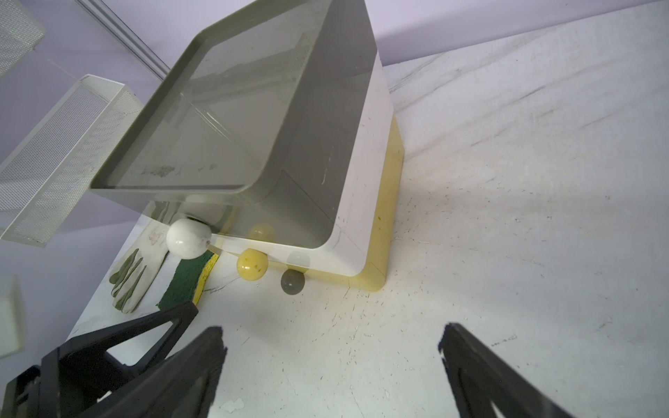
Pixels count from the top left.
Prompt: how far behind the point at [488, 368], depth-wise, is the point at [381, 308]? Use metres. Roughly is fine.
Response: About 0.19 m.

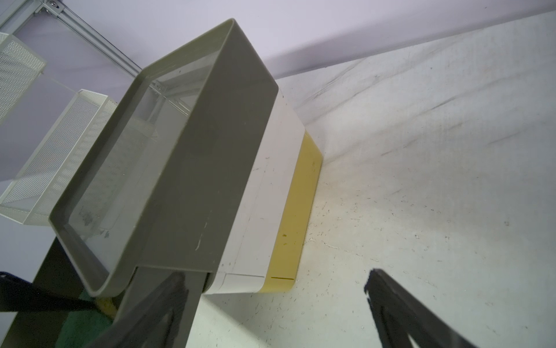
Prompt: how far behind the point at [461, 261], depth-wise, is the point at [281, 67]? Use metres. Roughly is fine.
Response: About 0.28 m.

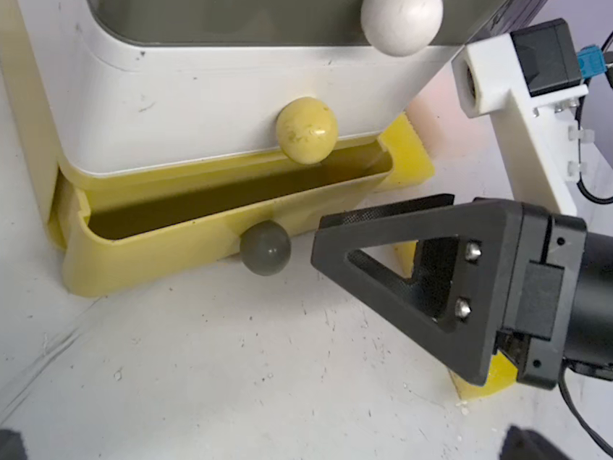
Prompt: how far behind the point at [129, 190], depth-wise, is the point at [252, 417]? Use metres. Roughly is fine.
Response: About 0.05 m.

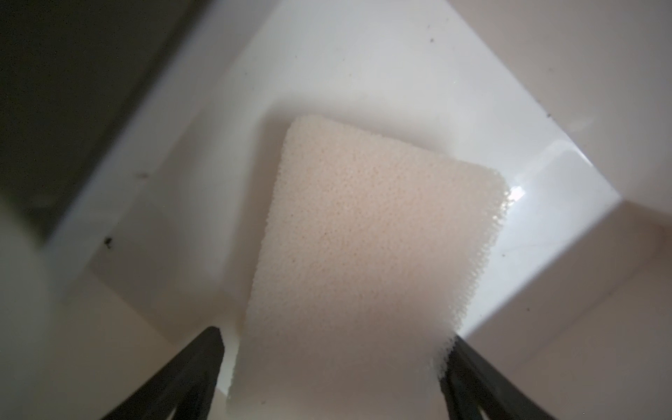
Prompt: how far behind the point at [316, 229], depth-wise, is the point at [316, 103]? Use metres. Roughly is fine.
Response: About 0.02 m.

